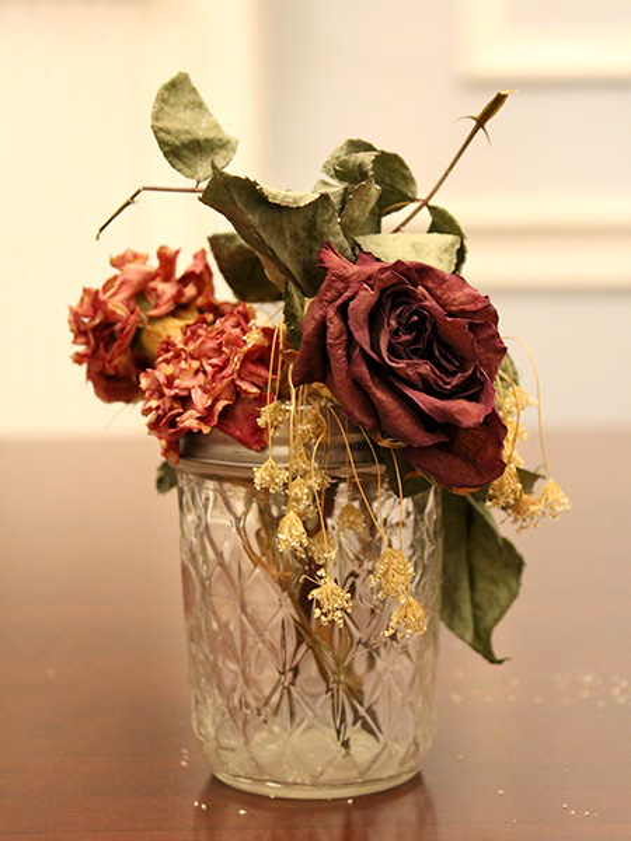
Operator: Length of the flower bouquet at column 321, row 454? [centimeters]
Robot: Around 19.7 cm long.
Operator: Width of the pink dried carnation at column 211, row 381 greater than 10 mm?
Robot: Yes.
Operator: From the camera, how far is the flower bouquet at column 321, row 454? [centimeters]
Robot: Approximately 43.5 cm.
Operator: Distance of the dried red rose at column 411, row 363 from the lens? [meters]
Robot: Close to 0.399 m.
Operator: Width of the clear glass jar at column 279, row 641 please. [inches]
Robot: It measures about 2.7 in.
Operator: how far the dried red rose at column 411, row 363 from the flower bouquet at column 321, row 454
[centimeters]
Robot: I'd say 4.7 cm.
